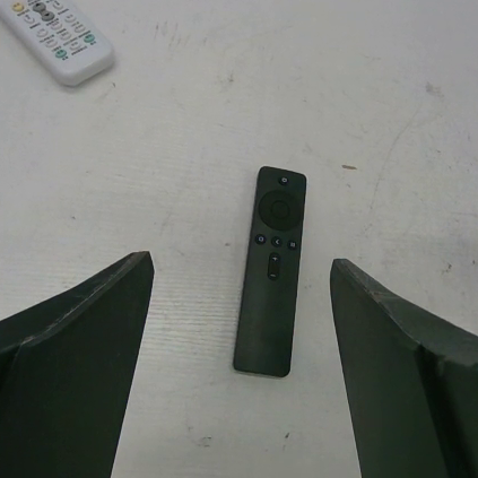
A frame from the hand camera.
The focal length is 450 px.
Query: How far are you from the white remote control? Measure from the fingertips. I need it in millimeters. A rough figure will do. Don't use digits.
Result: Two hundred seventy-five millimetres.
